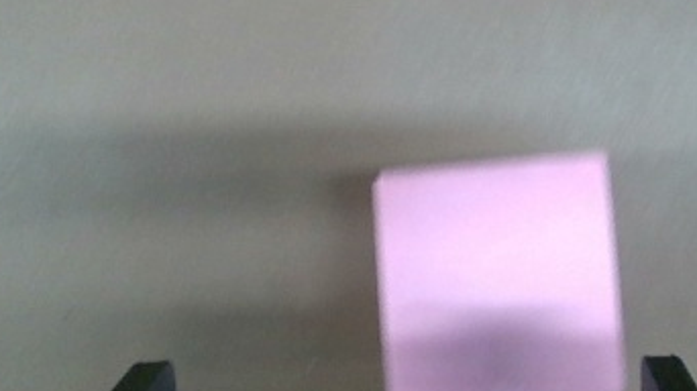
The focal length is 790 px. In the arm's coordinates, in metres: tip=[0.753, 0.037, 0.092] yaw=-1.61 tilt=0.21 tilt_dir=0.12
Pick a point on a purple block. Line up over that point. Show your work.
Purple block: pixel (496, 251)
Going straight down, the gripper lands at: (424, 331)
Gap right in the image ~ 0.018 m
Gap up in the image ~ 0.020 m
Image right, in the arm's axes = (cos(yaw), sin(yaw)) = (cos(-1.61), sin(-1.61)) = (-0.039, -0.999)
Image up, in the arm's axes = (-sin(yaw), cos(yaw)) = (0.999, -0.039)
Move = gap right * image right + gap up * image up = 0.018 * (-0.039, -0.999) + 0.020 * (0.999, -0.039) = (0.019, -0.019) m
Goal = tip + move = (0.753, 0.037) + (0.019, -0.019) = (0.772, 0.018) m
Distance to move = sqrt(0.019**2 + (-0.019)**2) = 0.027 m
Lined up already (within 0.02 m)? 0.027 >= 0.02, so no
